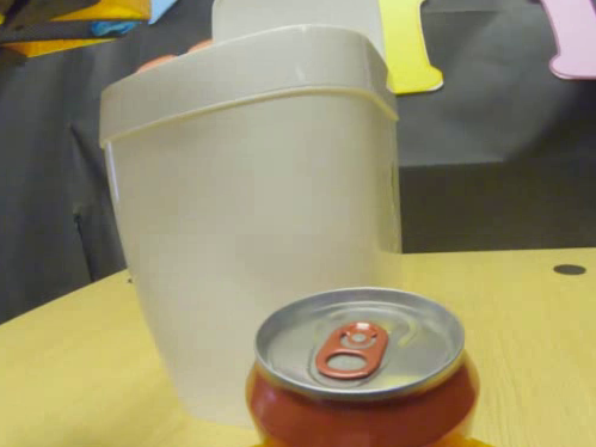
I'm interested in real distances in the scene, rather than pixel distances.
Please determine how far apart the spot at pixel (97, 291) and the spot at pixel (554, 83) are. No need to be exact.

about 102 cm

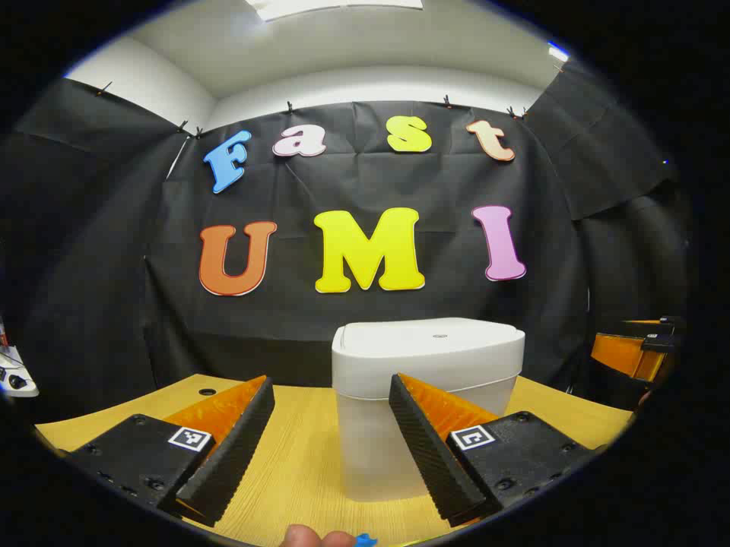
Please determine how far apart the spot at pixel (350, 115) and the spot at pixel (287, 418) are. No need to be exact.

about 115 cm

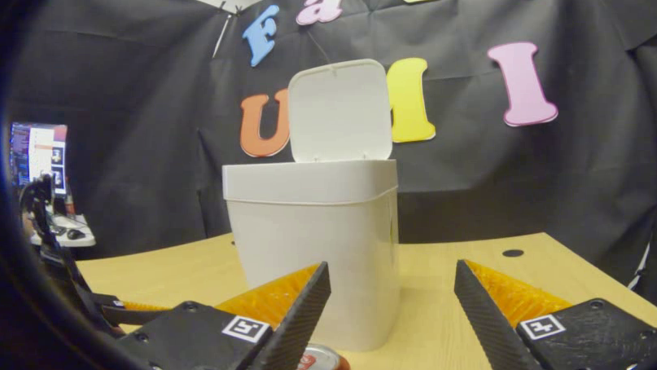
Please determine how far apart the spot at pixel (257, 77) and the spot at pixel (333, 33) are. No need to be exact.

about 40 cm

